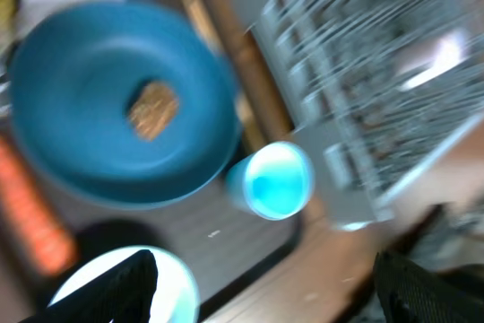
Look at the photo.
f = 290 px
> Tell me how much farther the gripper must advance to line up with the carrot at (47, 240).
Estimated 122 mm.
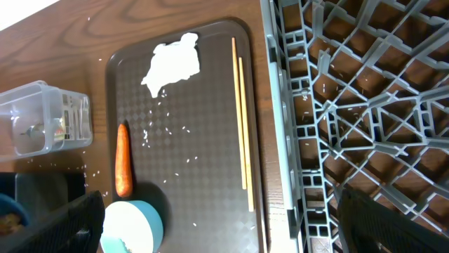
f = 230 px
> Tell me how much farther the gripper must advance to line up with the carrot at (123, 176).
Estimated 270 mm.
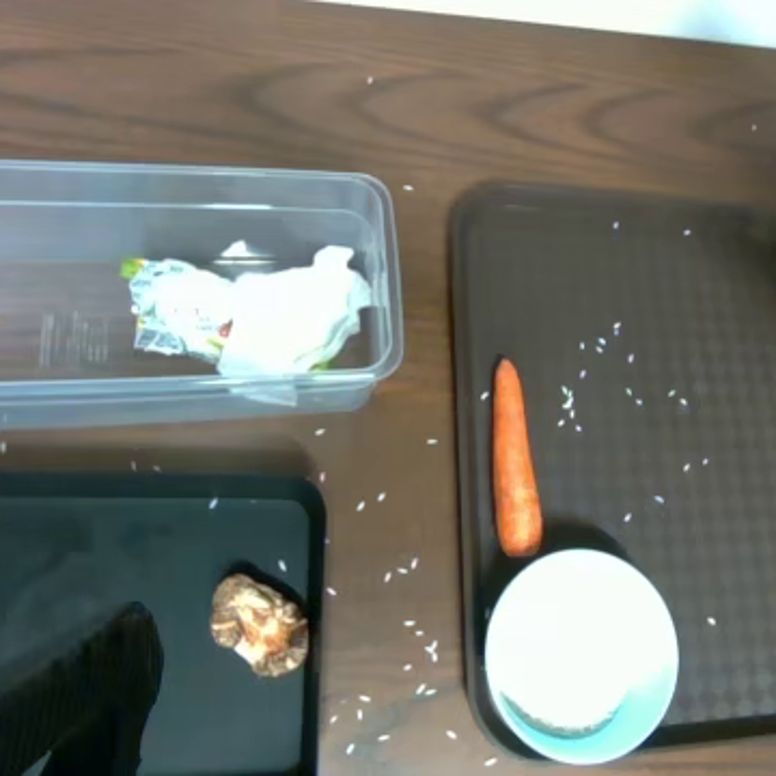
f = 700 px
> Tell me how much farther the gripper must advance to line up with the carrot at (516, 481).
Estimated 317 mm.
